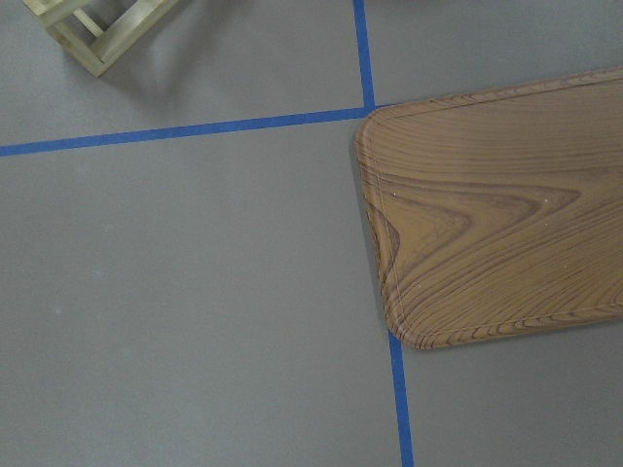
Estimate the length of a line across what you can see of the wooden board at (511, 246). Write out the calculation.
Physical span ~ 21.4 cm
Edge pixels: (486, 91), (525, 332)
Span in pixels = sqrt((525 - 486)**2 + (332 - 91)**2) = 244 px
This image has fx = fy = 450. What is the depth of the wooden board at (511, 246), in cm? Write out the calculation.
Distance = focal length * physical span / span in pixels = 450 * 21.4 / 244 = 39.5 cm
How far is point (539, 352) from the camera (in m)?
0.392
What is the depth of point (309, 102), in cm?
42.4
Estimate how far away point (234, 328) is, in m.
0.409
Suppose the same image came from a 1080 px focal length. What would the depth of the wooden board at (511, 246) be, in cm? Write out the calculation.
Distance = focal length * physical span / span in pixels = 1080 * 21.4 / 244 = 94.7 cm
